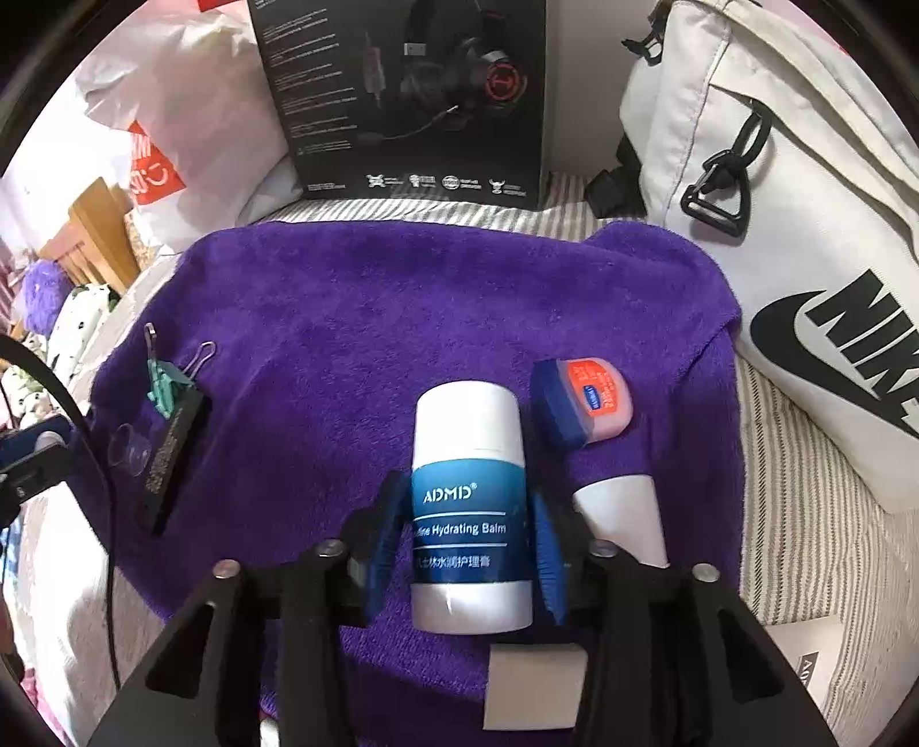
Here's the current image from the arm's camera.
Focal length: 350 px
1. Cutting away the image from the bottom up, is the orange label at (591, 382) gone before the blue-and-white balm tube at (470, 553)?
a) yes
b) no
b) no
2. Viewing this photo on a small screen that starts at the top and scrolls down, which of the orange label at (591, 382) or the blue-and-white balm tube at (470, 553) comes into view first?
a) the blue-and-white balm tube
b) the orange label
b) the orange label
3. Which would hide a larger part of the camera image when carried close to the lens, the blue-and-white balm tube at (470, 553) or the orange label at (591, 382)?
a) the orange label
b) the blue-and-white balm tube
b) the blue-and-white balm tube
